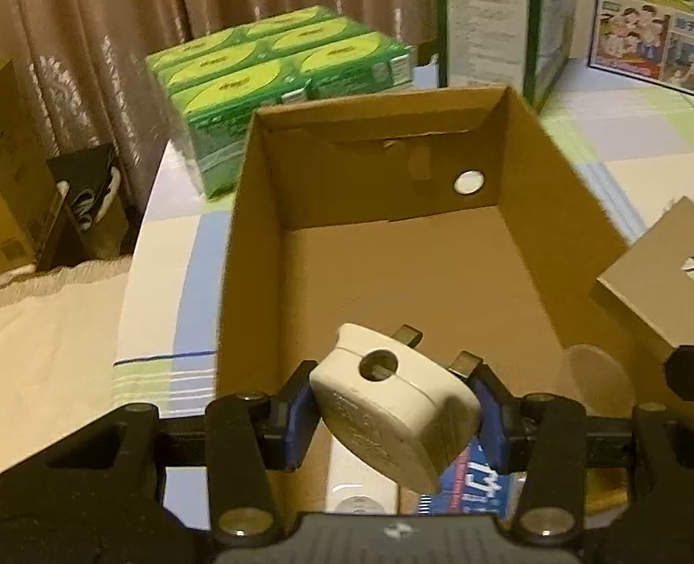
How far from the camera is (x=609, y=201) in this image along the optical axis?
46.9 centimetres

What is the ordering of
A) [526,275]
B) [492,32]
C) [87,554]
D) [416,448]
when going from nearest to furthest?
1. [87,554]
2. [416,448]
3. [526,275]
4. [492,32]

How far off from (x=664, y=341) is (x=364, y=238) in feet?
1.094

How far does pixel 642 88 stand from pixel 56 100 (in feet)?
5.341

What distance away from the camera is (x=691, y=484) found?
0.058 meters

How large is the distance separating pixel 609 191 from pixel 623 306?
15.17 inches

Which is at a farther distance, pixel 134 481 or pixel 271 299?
pixel 271 299

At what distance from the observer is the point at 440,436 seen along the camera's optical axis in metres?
0.119

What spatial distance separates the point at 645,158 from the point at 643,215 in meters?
0.111

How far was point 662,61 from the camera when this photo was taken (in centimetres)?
60.5

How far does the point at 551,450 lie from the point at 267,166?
374 millimetres

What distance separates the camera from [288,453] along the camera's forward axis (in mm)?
108

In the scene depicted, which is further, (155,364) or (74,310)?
(74,310)

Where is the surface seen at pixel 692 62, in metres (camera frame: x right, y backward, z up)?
(0.498, -0.576, 0.316)

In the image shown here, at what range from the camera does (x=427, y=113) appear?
0.395m

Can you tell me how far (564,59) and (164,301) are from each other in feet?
2.090

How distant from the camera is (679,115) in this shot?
573 mm

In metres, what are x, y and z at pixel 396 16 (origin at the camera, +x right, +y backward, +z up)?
(0.131, -1.369, 0.778)

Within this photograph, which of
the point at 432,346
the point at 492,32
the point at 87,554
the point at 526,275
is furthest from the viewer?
the point at 492,32

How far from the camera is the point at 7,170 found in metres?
0.892

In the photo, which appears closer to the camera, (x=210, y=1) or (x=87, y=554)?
(x=87, y=554)

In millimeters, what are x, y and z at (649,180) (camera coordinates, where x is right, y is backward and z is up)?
(328, -486, 108)

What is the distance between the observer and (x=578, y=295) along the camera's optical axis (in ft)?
1.042
